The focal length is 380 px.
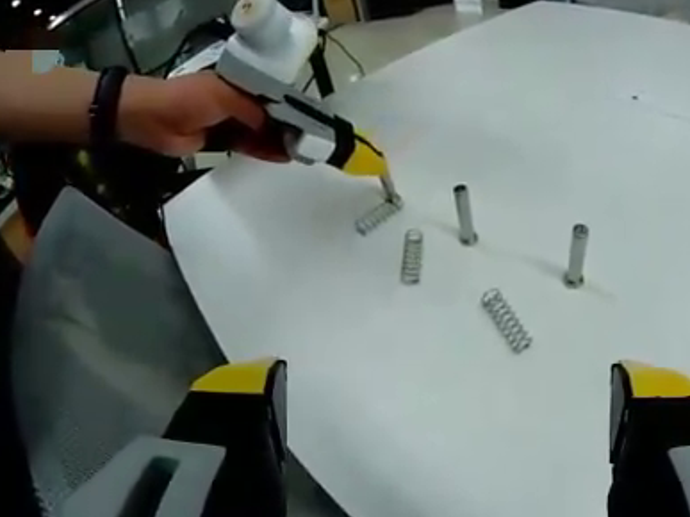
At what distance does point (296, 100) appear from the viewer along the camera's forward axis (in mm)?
325

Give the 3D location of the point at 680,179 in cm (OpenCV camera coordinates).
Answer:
(33.7, -7.2, 26.7)

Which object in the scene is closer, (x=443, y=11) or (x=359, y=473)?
(x=359, y=473)

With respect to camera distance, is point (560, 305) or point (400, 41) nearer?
point (560, 305)

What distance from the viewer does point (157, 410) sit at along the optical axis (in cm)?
29.0

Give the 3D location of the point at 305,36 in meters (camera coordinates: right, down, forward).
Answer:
(-0.039, -0.168, 0.257)

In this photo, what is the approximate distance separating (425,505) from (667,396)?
18.6 cm

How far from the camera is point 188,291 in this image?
1.483 feet

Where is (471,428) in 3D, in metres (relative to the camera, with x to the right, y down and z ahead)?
(0.074, 0.112, 0.215)

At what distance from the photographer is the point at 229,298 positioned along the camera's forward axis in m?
0.377

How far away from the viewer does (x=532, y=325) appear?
0.807 feet

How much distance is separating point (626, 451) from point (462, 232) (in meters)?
0.270

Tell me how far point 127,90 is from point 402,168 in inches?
12.23

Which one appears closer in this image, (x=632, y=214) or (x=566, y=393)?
(x=566, y=393)

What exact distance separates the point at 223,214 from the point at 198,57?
0.419 meters

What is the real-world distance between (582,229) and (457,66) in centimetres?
51.6

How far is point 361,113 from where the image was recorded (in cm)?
57.2

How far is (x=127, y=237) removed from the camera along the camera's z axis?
1.400 feet

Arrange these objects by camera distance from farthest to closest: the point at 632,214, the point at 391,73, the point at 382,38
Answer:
1. the point at 382,38
2. the point at 391,73
3. the point at 632,214

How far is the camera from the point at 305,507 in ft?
0.717

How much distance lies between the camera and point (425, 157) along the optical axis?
0.428 meters

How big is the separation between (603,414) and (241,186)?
0.505m

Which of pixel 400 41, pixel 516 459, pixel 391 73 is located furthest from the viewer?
pixel 400 41
